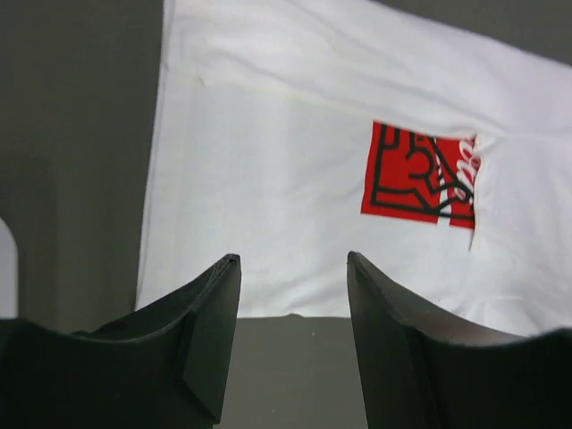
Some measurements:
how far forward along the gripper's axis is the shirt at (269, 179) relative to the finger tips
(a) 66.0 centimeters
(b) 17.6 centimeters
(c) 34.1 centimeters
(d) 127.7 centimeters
(b)
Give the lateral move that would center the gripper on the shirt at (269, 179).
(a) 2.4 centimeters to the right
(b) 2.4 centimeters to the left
(b)
